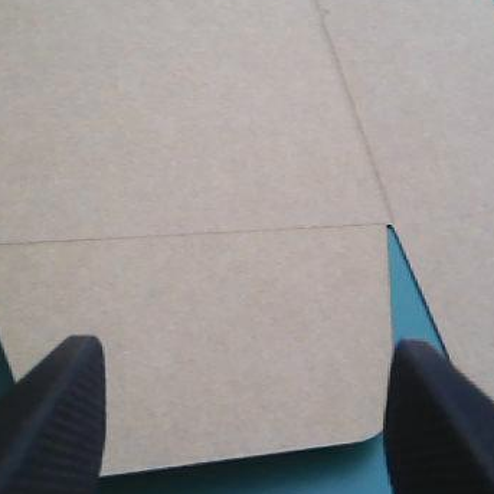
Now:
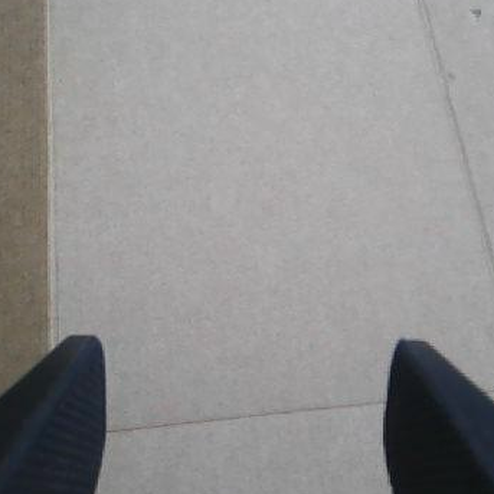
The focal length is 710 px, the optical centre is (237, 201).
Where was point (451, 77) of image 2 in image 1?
[326, 8]
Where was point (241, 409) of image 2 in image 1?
[139, 234]
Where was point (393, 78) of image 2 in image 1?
[278, 9]
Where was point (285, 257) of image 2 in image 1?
[183, 127]
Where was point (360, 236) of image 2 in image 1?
[250, 114]
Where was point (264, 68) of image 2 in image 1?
[168, 2]
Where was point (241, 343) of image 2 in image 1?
[141, 186]
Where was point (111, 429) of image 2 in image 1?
[15, 248]
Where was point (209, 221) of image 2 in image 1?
[116, 102]
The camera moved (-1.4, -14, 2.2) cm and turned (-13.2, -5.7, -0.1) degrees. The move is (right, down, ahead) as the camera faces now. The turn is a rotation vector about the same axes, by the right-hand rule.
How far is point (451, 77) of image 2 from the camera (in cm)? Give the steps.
Match in image 1: (326, 8)
Lens distortion: small
Without the rotation = (326, 8) rotated by (13.2, 5.7, 0.1) degrees = (412, -189)
Parallax in y = -189 - 77 = -266 px
Pixels from centre = -189 - 201 = -390 px
Depth = (focal length × move down - pixels from centre × move ahead) / parallax = (710 × (-14) - (-390) × 2.2) / (-266) = (-9940 - (-858)) / (-266) = -9082 / (-266) = 34.1 cm
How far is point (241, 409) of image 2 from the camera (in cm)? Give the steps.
Match in image 1: (139, 234)
Lens distortion: small
Without the rotation = (139, 234) rotated by (13.2, 5.7, 0.1) degrees = (210, 69)
Parallax in y = 69 - 409 = -340 px
Pixels from centre = 69 - 201 = -132 px
Depth = (focal length × move down - pixels from centre × move ahead) / parallax = (710 × (-14) - (-132) × 2.2) / (-340) = (-9940 - (-290.4)) / (-340) = -9649.6 / (-340) = 28.4 cm
